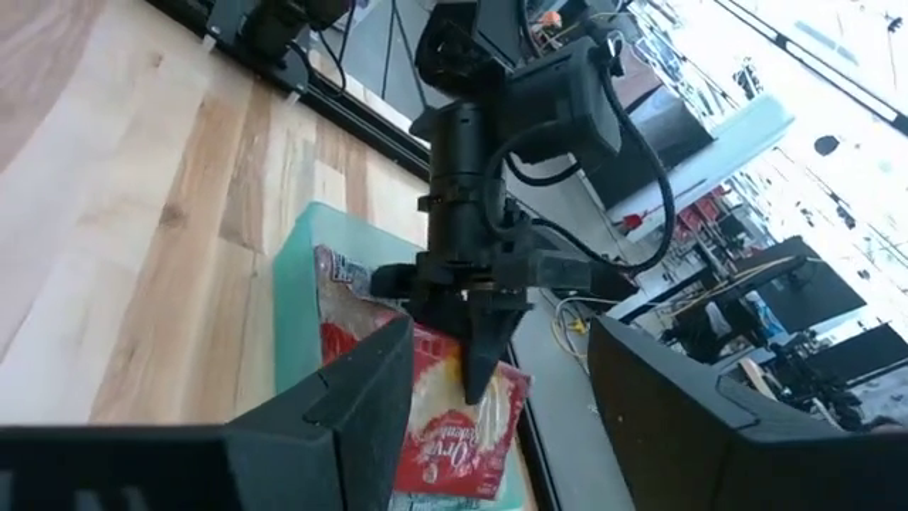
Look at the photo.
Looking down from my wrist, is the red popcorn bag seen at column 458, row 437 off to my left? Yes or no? yes
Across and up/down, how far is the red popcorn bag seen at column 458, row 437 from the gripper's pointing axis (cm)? left 1.3 centimeters; down 17.6 centimeters
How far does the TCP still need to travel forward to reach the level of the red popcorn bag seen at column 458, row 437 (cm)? 16.6 centimeters
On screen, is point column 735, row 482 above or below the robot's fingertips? below
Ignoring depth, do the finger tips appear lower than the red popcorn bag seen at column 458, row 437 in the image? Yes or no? no
